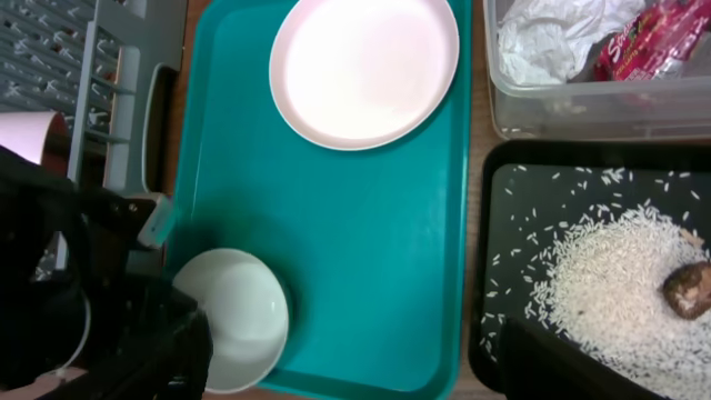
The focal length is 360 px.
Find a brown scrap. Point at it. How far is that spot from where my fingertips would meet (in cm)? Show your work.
Where the fingertips would meet: at (351, 330), depth ~ 9.5 cm
Brown scrap: at (688, 291), depth ~ 24.5 cm
Forward = object depth - fingertip depth = 24.5 - 9.5 = 15.0 cm
Right of the fingertips ~ 23.1 cm
Down from the fingertips ~ 2.9 cm
Distance = sqrt(forward**2 + right**2 + down**2) = sqrt(15.0**2 + 23.1**2 + 2.9**2) = 27.7 cm
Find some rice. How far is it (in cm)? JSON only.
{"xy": [622, 277], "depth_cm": 27.3}
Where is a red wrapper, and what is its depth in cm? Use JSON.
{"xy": [656, 45], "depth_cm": 27.3}
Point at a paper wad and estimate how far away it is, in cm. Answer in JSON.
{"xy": [551, 40], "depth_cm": 27.2}
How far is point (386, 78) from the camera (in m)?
0.348
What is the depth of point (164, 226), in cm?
29.0
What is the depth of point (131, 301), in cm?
24.8
